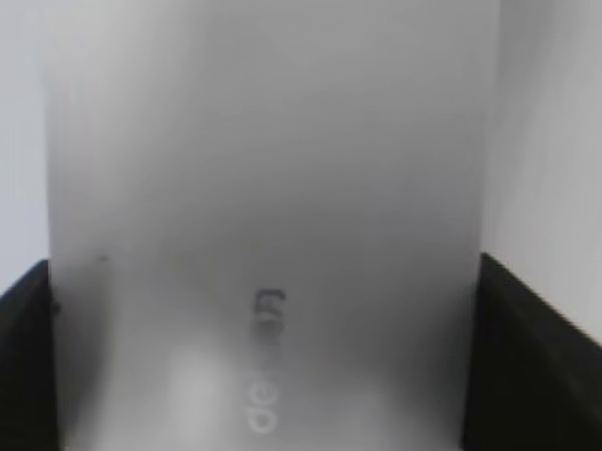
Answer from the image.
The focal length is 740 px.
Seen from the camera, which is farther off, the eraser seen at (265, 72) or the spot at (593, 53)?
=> I think the spot at (593, 53).
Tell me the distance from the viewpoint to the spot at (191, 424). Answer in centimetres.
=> Depth: 11 cm.
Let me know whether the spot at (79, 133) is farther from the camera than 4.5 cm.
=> Yes
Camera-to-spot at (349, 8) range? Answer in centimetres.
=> Looks like 9 cm.
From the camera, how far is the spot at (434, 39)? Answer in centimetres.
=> 9 cm from the camera.
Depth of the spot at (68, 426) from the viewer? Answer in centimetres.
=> The depth is 11 cm.
